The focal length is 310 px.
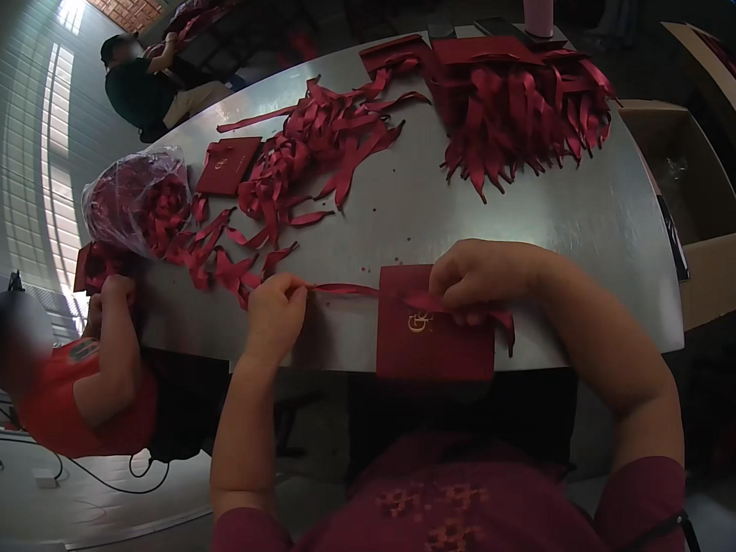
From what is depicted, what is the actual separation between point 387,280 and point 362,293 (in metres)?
0.05

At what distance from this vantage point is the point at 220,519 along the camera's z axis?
9.26 inches

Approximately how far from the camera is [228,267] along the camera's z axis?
1.590ft

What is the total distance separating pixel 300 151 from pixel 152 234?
1.327ft

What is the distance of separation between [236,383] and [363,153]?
1.258 ft

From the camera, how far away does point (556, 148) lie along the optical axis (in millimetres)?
350

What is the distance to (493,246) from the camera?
267mm

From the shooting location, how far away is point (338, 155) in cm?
47.5

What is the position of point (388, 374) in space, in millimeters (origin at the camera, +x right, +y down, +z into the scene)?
(25, 118, 355)

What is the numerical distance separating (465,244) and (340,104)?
369 millimetres

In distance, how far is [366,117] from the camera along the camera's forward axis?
0.46 m

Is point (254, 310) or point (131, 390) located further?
point (131, 390)

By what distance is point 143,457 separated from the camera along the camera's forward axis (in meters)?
0.53

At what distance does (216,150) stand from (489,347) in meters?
0.64

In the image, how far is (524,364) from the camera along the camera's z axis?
0.37m

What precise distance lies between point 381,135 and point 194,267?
415mm

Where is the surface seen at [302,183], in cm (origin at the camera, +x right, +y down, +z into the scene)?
(-11.3, -16.1, 50.7)

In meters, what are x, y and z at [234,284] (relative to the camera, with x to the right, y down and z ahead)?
(-0.222, 0.013, 0.476)

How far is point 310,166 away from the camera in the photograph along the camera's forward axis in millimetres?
502
